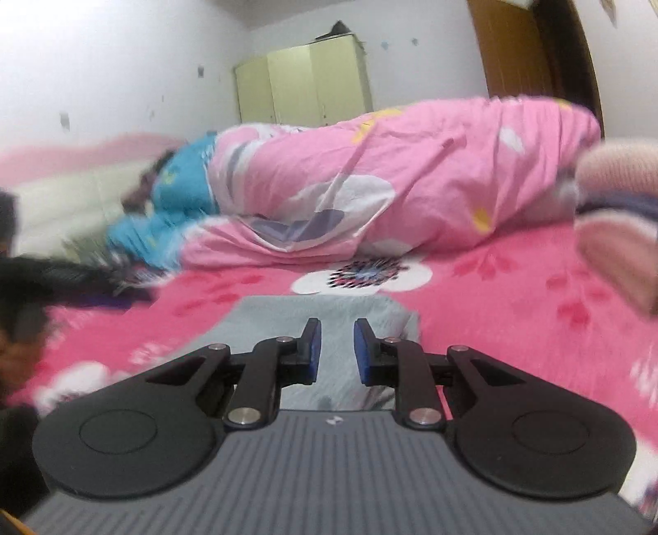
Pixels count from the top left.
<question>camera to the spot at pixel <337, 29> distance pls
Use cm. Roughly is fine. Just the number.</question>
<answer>188</answer>
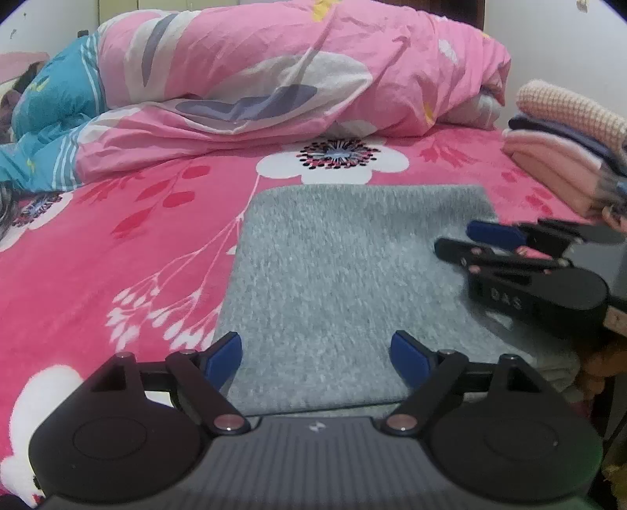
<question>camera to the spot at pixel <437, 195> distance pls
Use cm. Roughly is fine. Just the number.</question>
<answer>22</answer>
